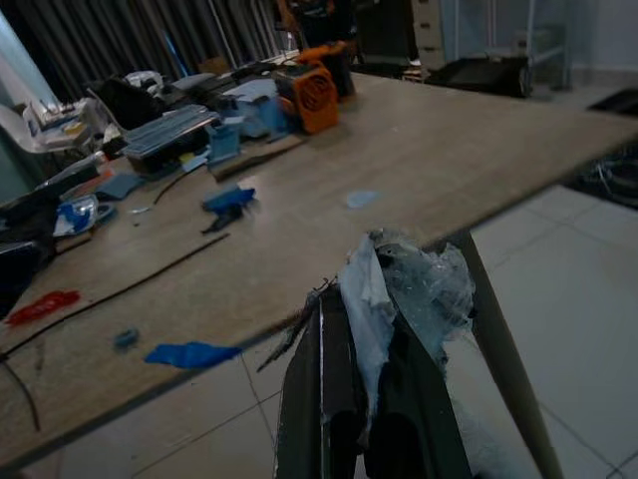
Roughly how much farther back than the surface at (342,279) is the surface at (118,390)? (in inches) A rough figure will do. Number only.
7
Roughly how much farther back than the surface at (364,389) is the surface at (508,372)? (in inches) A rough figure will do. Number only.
18
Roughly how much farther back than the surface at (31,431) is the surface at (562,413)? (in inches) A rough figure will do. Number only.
22
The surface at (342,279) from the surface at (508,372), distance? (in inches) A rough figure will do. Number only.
20
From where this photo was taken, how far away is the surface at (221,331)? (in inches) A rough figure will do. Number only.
11
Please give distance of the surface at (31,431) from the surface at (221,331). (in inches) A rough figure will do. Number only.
5
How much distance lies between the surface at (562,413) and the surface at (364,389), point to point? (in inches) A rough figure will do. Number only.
38
